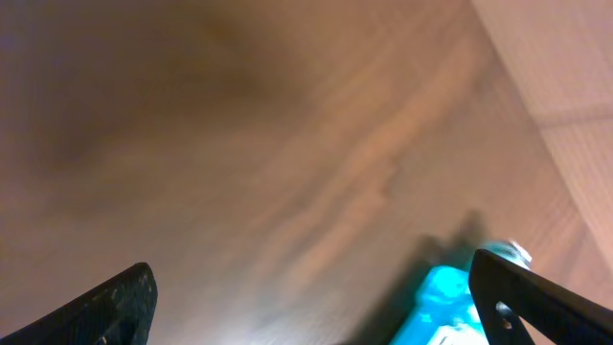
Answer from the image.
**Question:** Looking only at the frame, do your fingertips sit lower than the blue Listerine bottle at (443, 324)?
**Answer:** no

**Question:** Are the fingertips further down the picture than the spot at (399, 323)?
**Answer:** no

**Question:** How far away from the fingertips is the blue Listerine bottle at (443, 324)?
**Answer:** 0.153 metres

